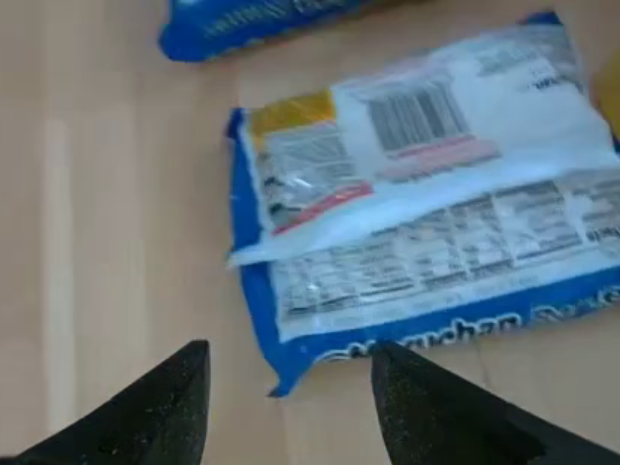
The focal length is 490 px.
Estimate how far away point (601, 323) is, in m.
0.173
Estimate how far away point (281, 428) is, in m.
0.181
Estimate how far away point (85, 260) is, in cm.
21.1
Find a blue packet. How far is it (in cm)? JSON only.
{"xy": [541, 251], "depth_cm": 14.7}
